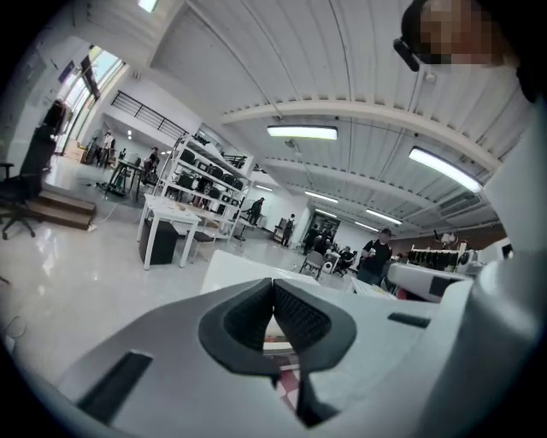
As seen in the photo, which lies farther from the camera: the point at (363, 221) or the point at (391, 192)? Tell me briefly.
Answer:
Looks like the point at (363, 221).
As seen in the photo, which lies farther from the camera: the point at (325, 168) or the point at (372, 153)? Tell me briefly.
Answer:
Looks like the point at (325, 168).
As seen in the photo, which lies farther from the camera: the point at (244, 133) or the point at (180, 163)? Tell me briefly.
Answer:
Looks like the point at (244, 133).
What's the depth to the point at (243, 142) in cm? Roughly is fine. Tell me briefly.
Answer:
Looks like 313 cm.
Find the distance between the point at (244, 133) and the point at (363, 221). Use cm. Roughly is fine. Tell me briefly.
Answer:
Somewhere around 496 cm.
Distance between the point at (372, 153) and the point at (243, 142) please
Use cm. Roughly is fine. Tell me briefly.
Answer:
302 cm
